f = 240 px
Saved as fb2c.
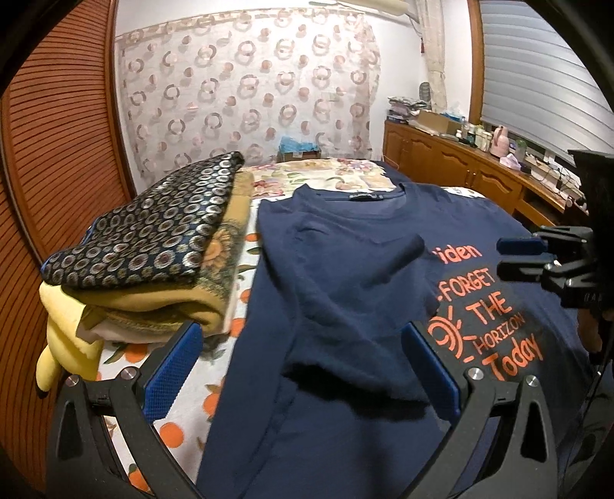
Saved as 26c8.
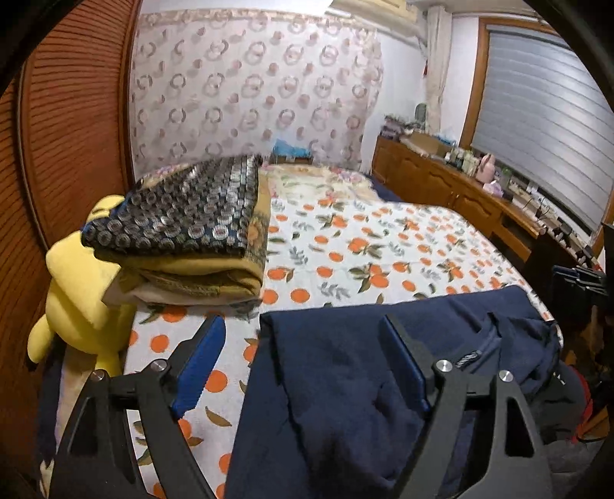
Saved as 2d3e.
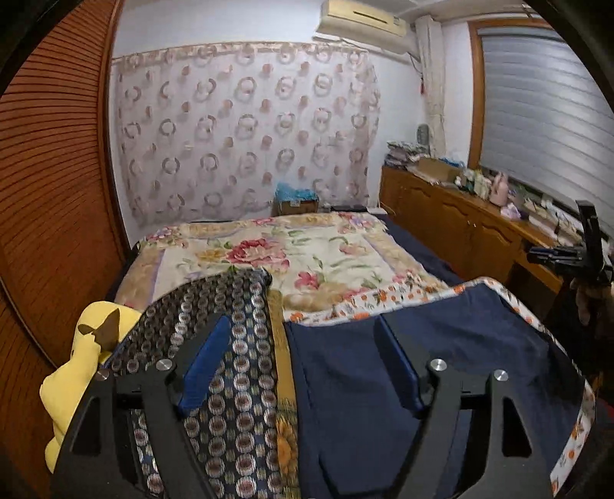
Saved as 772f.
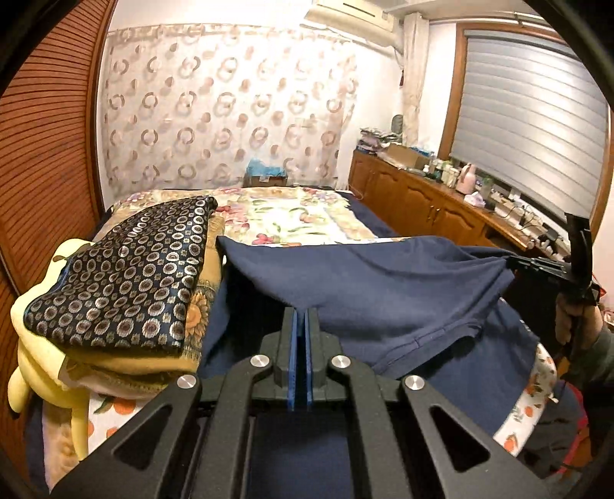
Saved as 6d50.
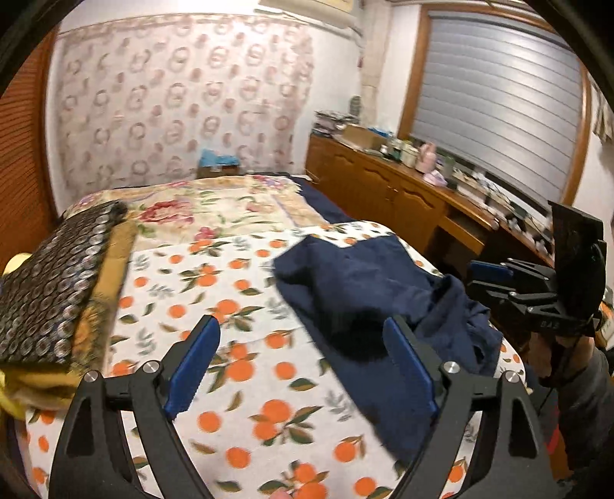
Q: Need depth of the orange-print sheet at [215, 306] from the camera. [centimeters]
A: 26.1
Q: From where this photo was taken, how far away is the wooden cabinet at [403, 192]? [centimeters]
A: 134.1
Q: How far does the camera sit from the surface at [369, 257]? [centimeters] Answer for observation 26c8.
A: 32.1
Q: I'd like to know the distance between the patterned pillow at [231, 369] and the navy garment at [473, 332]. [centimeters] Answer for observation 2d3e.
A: 34.5
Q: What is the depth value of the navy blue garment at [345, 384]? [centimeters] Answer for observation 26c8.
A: 17.2
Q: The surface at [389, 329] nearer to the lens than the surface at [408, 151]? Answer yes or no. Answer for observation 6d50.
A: Yes
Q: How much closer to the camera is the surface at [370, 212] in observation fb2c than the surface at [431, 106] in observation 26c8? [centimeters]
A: 127.1
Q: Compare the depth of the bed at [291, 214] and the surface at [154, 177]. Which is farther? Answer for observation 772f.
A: surface at [154, 177]
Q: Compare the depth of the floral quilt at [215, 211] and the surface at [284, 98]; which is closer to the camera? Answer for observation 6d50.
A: floral quilt at [215, 211]
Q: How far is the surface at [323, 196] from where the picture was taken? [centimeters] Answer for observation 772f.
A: 141.1
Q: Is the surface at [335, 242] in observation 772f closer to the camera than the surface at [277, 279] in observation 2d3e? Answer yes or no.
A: No
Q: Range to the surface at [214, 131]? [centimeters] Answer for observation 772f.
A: 159.7
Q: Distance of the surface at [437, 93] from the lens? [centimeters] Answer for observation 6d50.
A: 128.2
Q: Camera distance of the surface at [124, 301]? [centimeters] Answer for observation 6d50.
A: 23.1
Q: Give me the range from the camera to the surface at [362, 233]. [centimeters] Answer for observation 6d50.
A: 46.0
